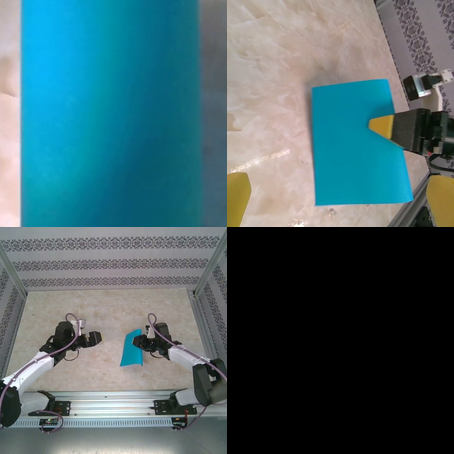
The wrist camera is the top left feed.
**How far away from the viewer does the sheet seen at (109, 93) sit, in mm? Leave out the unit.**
53

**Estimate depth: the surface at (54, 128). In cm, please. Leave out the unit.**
5.4

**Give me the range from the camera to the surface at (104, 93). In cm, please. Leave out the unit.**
5.3

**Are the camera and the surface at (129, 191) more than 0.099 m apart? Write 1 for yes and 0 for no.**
0

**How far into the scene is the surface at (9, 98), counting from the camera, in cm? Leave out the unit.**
26.5

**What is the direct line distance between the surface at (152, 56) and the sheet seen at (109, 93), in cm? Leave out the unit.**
0.8

